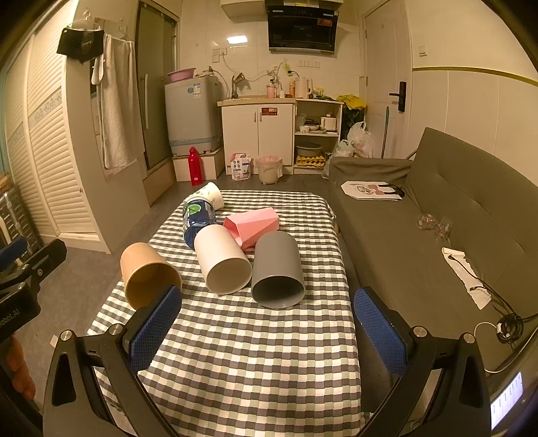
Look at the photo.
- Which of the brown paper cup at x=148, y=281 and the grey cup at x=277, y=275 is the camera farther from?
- It's the brown paper cup.
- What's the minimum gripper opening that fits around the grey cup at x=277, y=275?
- That'd be about 6.3 centimeters.
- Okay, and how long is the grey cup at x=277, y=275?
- It's 11.4 centimeters long.
